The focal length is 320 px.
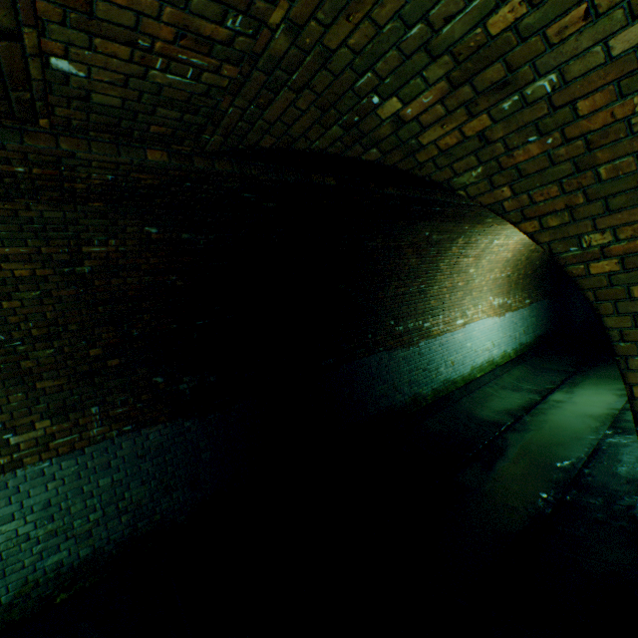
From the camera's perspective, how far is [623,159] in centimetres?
158

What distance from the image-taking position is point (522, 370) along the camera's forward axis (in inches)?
424

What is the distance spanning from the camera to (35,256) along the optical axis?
3053mm

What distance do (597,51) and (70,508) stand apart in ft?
19.4

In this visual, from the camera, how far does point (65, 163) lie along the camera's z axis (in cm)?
204

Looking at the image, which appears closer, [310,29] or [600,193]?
[310,29]

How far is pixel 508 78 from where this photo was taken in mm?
1509

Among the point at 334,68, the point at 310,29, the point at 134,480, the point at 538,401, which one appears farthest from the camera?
the point at 538,401

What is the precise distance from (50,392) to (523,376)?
11897 millimetres

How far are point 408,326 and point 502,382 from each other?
4406 mm

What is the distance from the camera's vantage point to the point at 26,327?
11.2 feet

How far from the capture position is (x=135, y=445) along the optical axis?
14.0 ft

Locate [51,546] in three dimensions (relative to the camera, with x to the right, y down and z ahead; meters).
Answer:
(-3.12, 2.65, 3.72)

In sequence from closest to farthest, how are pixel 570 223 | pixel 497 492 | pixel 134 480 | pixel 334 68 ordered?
pixel 334 68
pixel 570 223
pixel 134 480
pixel 497 492

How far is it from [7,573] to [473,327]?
34.6 ft

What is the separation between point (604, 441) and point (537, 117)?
7148 mm

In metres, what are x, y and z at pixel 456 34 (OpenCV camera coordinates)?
(0.61, -1.26, 1.41)

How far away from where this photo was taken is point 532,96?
1540 millimetres

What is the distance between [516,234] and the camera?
8.99 m

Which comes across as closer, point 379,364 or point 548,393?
point 379,364

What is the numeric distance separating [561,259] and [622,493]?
188 inches

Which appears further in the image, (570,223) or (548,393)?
(548,393)

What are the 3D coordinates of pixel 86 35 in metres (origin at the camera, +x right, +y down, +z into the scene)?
(-0.98, -1.20, 1.35)
